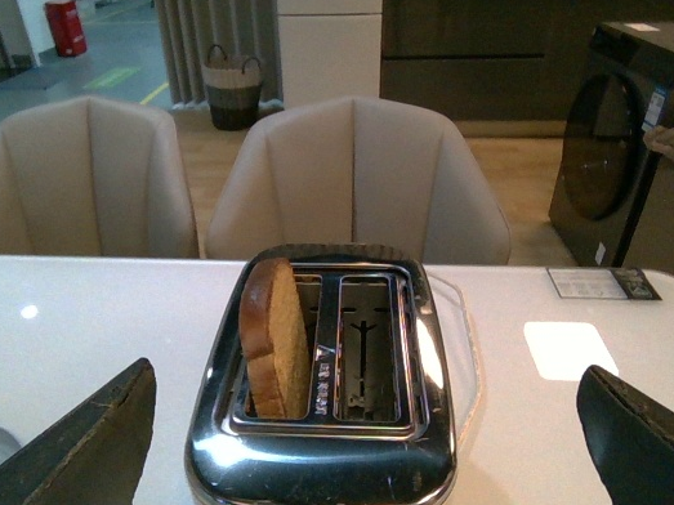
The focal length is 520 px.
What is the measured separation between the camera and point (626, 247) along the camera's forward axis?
1.771 m

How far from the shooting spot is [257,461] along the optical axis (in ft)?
0.864

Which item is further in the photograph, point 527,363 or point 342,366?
point 527,363

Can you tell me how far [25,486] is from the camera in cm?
6.5

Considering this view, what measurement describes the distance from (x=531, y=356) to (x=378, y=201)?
1.328 ft

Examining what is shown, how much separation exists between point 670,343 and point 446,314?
0.874 ft

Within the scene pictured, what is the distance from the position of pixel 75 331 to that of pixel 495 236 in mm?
620

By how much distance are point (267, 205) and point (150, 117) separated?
27.7 cm

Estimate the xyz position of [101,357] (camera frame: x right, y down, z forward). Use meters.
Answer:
(-0.281, 0.125, 0.599)

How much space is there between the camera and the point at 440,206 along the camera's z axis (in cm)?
87.8

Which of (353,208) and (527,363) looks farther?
(353,208)

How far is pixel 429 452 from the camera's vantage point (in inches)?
10.53

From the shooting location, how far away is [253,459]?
0.867 feet

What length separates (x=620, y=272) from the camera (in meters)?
0.740

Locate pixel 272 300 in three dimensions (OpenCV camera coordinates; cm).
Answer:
(-4.0, 3.0, 31.6)

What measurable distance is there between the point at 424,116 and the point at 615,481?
85.2 centimetres

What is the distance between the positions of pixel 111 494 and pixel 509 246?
0.804 metres

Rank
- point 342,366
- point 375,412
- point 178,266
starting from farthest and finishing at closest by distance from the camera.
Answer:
point 178,266 → point 375,412 → point 342,366

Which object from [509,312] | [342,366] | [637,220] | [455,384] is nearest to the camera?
[342,366]

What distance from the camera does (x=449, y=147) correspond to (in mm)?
871

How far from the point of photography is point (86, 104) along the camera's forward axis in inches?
37.22

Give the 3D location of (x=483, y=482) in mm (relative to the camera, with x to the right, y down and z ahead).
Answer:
(132, 207, 459)

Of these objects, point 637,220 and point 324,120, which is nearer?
point 324,120
